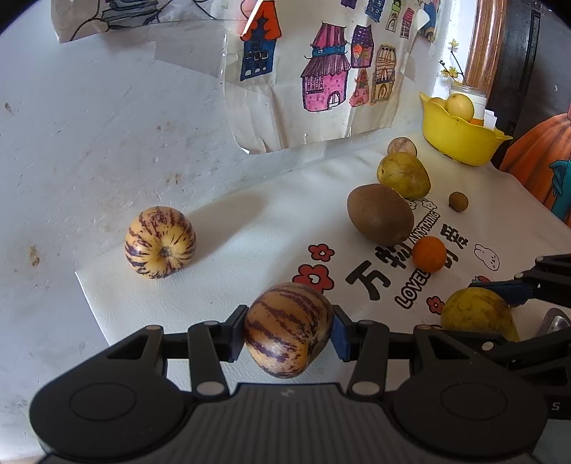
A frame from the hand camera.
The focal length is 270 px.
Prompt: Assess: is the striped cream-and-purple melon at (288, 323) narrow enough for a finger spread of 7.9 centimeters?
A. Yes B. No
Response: A

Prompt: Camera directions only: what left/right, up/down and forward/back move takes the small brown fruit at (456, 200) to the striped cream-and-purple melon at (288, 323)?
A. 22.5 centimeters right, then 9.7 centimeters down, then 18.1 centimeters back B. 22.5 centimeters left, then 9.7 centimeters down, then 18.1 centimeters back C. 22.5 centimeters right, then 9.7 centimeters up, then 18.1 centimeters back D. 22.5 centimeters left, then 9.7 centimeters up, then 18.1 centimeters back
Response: B

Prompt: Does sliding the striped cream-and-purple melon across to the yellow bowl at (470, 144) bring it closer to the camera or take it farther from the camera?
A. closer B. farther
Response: B

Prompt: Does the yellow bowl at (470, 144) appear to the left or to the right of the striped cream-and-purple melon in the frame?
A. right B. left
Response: A

